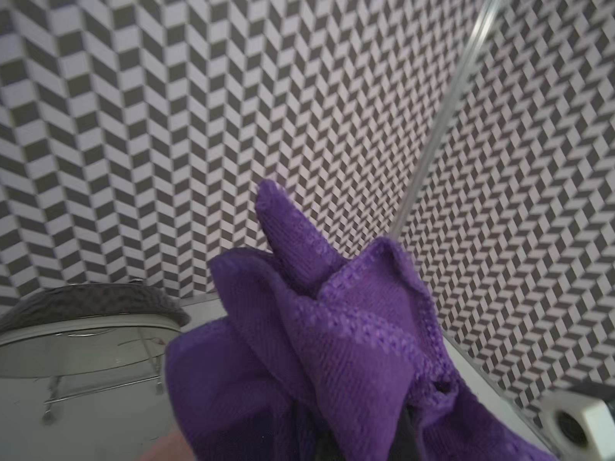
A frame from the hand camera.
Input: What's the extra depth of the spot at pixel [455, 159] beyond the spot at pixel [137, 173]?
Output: 235 mm
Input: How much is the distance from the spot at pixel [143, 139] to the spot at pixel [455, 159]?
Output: 681 mm
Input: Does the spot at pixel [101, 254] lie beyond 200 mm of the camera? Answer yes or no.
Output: yes
